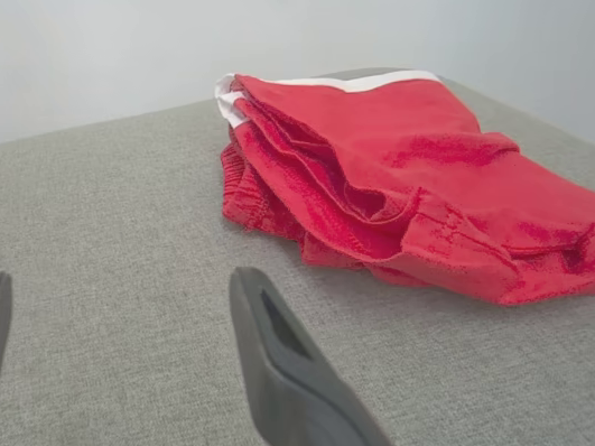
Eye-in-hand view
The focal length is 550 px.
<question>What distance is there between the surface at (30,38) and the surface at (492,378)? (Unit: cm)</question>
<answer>approximately 54.0 cm</answer>
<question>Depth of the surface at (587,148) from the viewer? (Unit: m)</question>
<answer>approximately 0.400 m</answer>
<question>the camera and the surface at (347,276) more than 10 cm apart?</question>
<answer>yes</answer>
